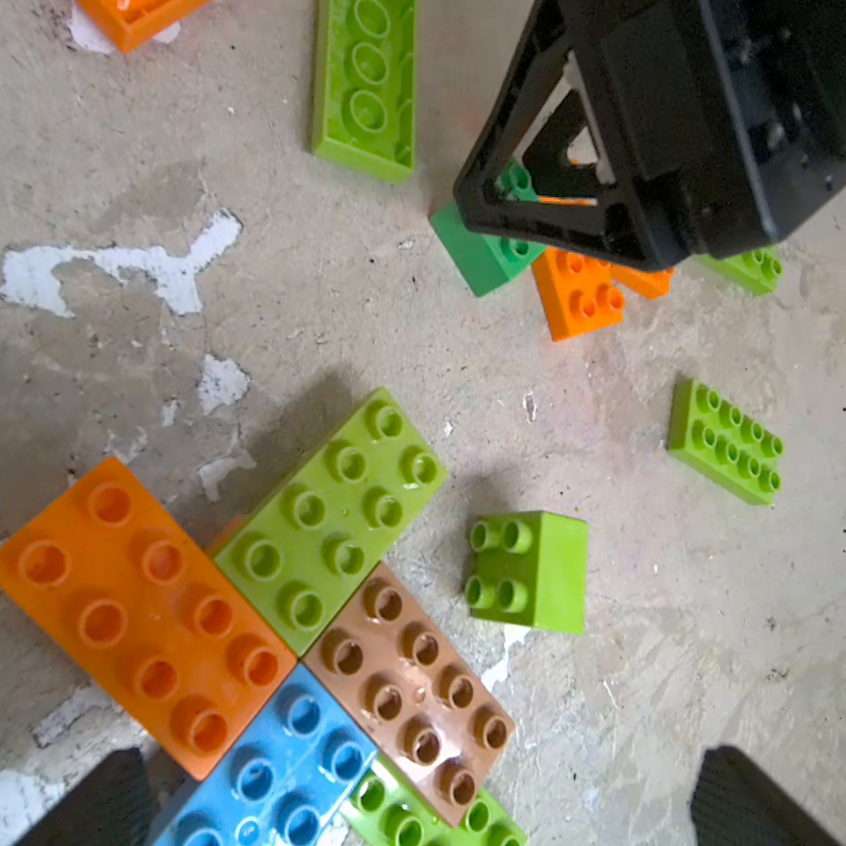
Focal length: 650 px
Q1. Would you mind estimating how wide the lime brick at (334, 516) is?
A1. 32 millimetres

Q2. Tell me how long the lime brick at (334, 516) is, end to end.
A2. 62 millimetres

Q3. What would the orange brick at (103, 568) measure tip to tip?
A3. 63 millimetres

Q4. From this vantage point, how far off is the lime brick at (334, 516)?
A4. 169 millimetres

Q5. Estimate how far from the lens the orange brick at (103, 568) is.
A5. 138 millimetres

